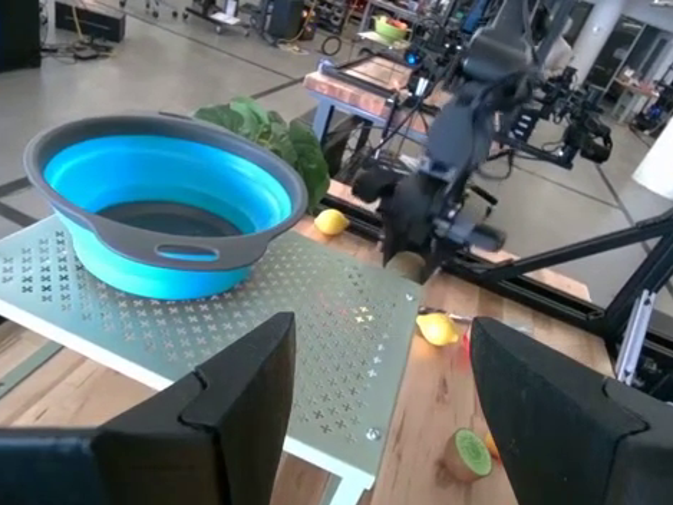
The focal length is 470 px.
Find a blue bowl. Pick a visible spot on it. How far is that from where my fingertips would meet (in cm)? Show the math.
Where the fingertips would meet: at (383, 343), depth ≈ 11.0 cm
Blue bowl: at (172, 198), depth ≈ 43.0 cm
Forward = object depth − fingertip depth = 43.0 − 11.0 = 32.0 cm
Right of the fingertips ≈ -16.5 cm
Down from the fingertips ≈ -7.8 cm
Straight-line distance = √(forward² + right² + down²) = √(32.0² + (-16.5)² + (-7.8)²) = 36.8 cm
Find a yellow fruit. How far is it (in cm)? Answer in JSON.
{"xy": [332, 221], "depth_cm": 77.9}
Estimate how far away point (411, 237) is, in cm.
54.3
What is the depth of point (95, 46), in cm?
370.4
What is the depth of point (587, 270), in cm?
257.0
